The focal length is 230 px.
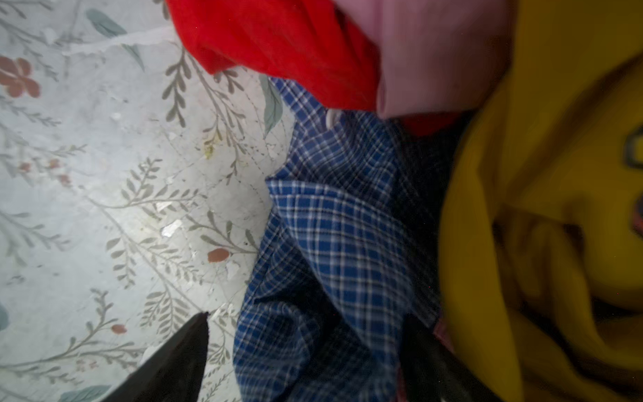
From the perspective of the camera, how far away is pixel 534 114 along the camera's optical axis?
0.064 meters

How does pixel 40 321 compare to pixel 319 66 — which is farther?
pixel 40 321

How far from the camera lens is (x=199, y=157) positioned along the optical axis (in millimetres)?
107

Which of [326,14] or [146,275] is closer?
[326,14]

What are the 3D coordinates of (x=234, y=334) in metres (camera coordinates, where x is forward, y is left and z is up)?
(0.136, 0.052, -0.073)

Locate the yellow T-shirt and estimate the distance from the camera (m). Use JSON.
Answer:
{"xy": [546, 206], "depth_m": 0.075}

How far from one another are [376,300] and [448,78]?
7.5 cm

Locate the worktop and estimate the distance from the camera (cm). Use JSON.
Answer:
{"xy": [92, 171], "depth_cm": 9.5}

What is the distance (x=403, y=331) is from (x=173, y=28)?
0.149 metres

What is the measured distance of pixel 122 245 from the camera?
106 millimetres

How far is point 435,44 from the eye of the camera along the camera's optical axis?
69 mm

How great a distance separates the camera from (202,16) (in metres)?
0.070

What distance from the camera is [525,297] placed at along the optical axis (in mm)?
103

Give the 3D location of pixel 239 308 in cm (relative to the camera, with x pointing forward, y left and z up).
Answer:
(13.3, 4.8, -5.8)

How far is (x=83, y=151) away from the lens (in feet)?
0.301

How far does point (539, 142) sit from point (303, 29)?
7.2 centimetres

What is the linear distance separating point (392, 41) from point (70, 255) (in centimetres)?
15.4

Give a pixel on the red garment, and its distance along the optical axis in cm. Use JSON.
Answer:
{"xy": [272, 34], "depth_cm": 7.2}

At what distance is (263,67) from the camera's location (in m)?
0.087

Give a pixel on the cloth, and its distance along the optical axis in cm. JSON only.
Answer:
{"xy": [344, 213], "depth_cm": 9.3}

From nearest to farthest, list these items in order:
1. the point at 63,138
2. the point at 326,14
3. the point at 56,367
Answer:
the point at 326,14
the point at 63,138
the point at 56,367
